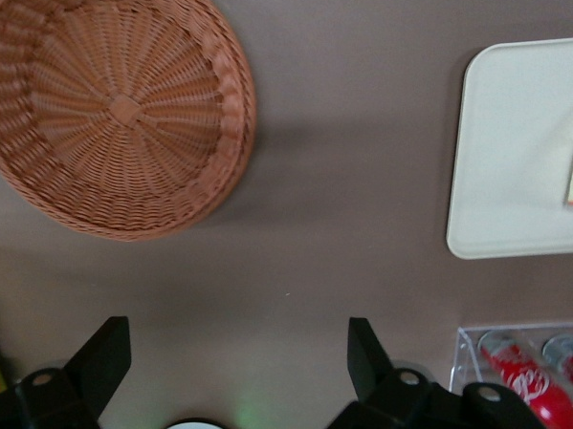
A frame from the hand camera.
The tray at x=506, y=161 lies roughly 43.2cm from the fingertips.
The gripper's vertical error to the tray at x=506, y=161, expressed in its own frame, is 5.6cm up.
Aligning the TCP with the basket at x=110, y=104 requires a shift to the left.
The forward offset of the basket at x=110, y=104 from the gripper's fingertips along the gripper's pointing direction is 28.3cm.
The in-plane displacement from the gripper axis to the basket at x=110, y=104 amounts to 16.8cm left and 12.2cm up.
